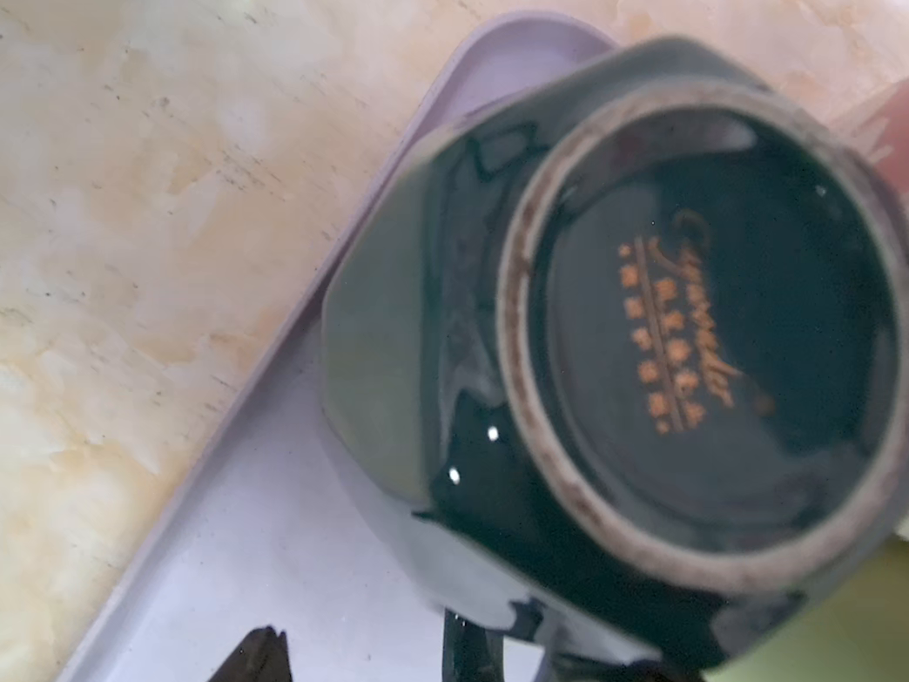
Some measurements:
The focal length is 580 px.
The up/down offset of the upturned dark green mug seen at <689, 373> from the tool axis, in the end effector's frame, is 5.9cm up.
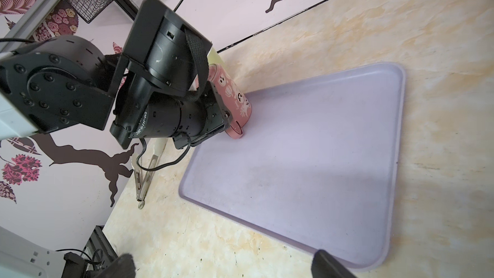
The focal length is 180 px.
The up/down offset of the pink mug seen at <232, 93> from the tool axis, in the end effector's frame, is 3.4cm up.
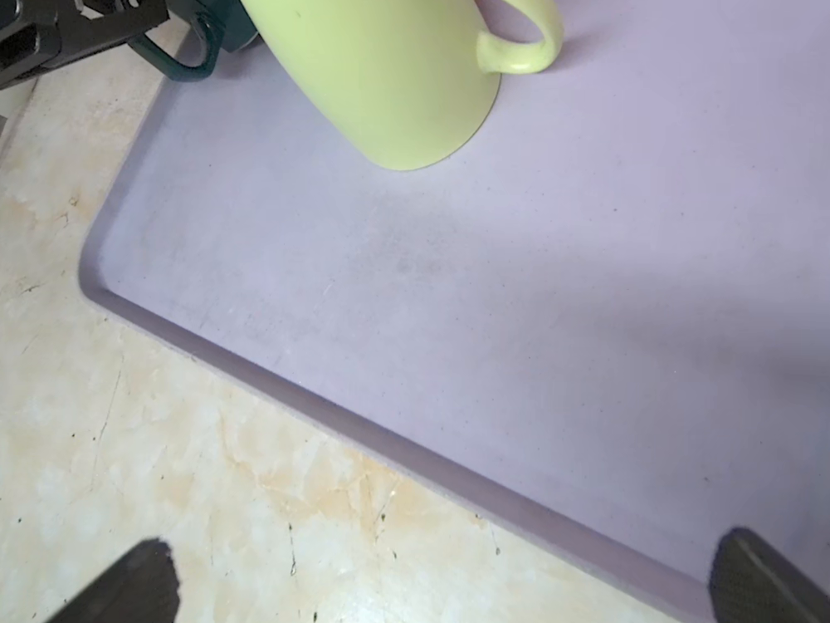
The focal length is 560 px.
The up/down offset of the light green mug seen at <358, 13> from the tool axis, in the end effector's frame, is 6.9cm up.
